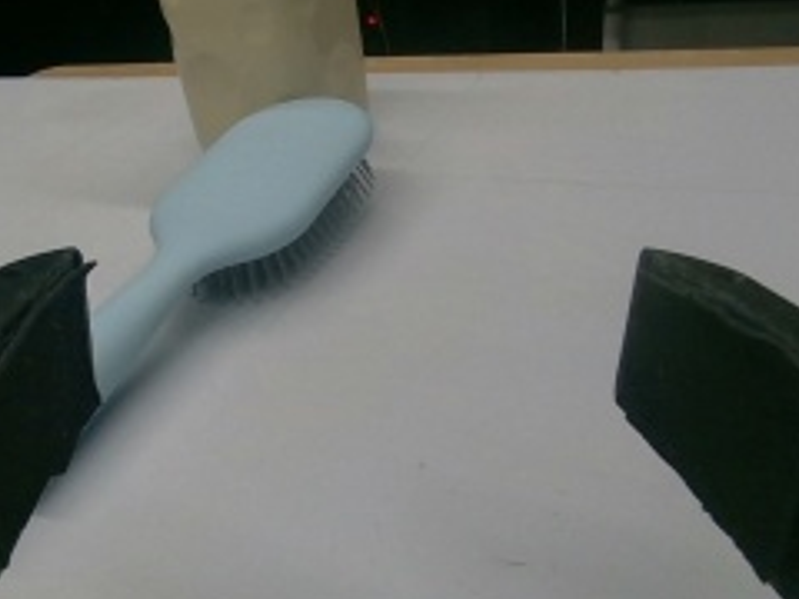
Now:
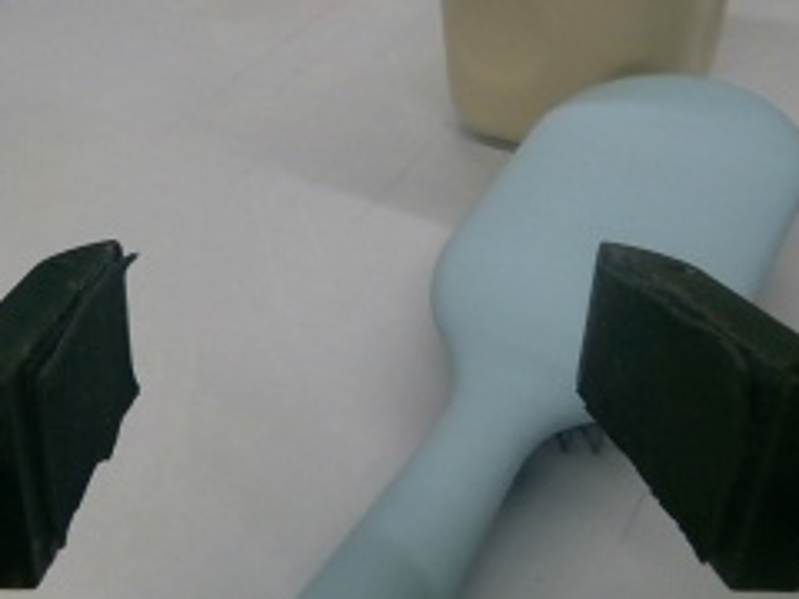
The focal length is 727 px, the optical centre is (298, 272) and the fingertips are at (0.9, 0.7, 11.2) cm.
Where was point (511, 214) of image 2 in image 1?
[200, 175]
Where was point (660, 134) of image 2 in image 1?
[286, 123]
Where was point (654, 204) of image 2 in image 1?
[274, 156]
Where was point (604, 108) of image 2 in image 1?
[261, 117]
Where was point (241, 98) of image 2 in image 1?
[62, 165]
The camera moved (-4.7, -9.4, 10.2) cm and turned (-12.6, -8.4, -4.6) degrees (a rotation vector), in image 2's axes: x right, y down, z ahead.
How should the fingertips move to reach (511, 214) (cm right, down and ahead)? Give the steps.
In image 1: (200, 175)
Lens distortion: small
With the camera's turn undone = (200, 175) rotated by (12.6, 8.4, 4.6) degrees = (320, 2)
Shift in y = 2 - 214 = -212 px
Pixels from centre = 2 - 272 = -270 px
Depth = (focal length × move down - pixels from centre × move ahead) / shift = (727 × (-9.4) - (-270) × 10.2) / (-212) = (-6833.8 - (-2754)) / (-212) = -4079.8 / (-212) = 19.2 cm
Right of the camera = (x - centre x) × depth / focal length = (511 - 298) × 19.2 / 727 = 5.6 cm
Down from the camera = (y - centre y) × depth / focal length = (214 - 272) × 19.2 / 727 = -1.5 cm
Offset = (right, down, depth) - fingertips = (5.6, -1.5, 19.2) - (0.9, 0.7, 11.2) = (4.7, -2.2, 8.0) cm
Between the fingers? no
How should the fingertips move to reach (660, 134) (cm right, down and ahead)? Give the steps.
In image 1: (286, 123)
Lens distortion: small
With the camera's turn undone = (286, 123) rotated by (12.6, 8.4, 4.6) degrees = (416, -53)
Shift in x = 416 - 660 = -244 px
Pixels from centre = 416 - 298 = 118 px
Depth = (focal length × move right - pixels from centre × move ahead) / shift = (727 × (-4.7) - 118 × 10.2) / (-244) = (-3416.9 - 1203.6) / (-244) = -4620.5 / (-244) = 18.9 cm
Right of the camera = (x - centre x) × depth / focal length = (660 - 298) × 18.9 / 727 = 9.4 cm
Down from the camera = (y - centre y) × depth / focal length = (134 - 272) × 18.9 / 727 = -3.6 cm
Offset = (right, down, depth) - fingertips = (9.4, -3.6, 18.9) - (0.9, 0.7, 11.2) = (8.5, -4.3, 7.7) cm
Between the fingers? no
